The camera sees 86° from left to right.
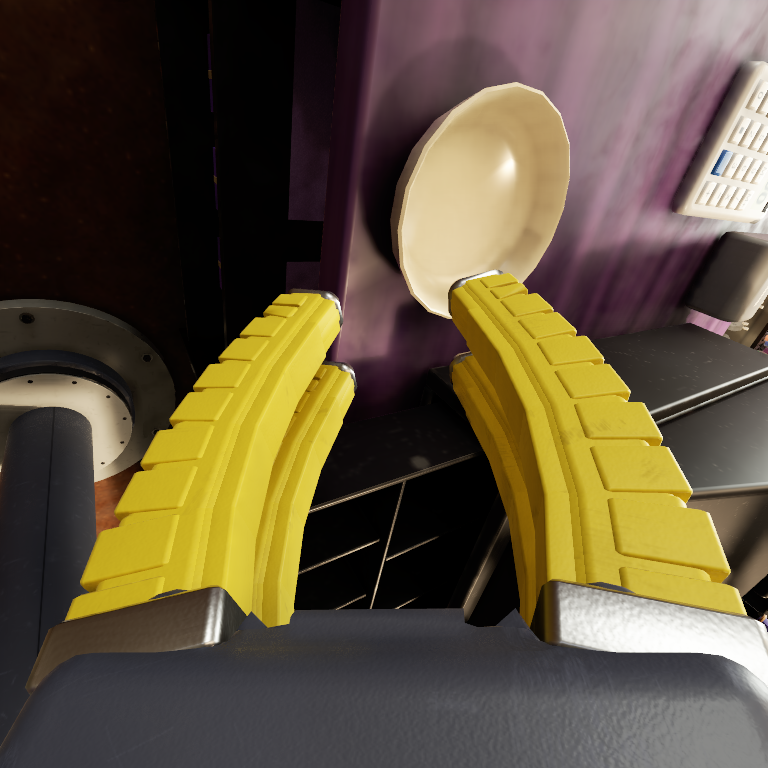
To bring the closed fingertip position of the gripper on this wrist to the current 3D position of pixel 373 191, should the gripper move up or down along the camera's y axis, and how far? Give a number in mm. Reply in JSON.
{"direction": "up", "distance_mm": 78}

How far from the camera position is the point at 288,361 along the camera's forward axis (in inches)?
4.26

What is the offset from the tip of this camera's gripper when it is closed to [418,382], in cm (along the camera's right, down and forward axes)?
(1.9, 1.3, 14.3)

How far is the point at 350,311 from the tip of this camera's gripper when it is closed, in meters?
0.088

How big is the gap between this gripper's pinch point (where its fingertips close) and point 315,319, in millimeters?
34

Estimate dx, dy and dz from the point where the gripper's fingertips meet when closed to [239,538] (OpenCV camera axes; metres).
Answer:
(-0.031, 0.042, -0.073)

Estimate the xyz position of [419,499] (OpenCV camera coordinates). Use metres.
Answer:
(0.027, 0.088, 0.312)

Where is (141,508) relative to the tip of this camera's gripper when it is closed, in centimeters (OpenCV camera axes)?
(-4.9, 3.7, -7.2)

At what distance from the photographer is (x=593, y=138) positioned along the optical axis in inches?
9.88

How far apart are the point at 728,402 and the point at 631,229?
0.165 m

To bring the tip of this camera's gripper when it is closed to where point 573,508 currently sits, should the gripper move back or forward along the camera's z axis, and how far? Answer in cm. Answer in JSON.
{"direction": "back", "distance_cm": 8.0}

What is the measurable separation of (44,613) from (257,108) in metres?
0.728

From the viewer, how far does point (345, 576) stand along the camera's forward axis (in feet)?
0.982

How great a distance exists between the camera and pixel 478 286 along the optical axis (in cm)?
12.5

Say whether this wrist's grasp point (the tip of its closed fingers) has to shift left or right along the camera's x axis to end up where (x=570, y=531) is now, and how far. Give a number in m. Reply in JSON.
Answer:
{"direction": "right", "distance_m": 0.024}

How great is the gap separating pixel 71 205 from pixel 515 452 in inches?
42.52

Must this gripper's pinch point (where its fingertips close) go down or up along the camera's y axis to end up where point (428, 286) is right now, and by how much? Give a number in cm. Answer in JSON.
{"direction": "up", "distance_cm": 4.2}

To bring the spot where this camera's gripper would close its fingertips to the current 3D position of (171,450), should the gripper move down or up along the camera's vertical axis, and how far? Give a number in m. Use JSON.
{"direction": "down", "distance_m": 0.028}

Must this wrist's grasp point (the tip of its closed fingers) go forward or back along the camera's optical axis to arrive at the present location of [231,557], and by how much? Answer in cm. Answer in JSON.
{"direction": "back", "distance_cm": 7.8}

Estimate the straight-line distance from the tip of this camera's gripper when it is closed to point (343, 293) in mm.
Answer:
85
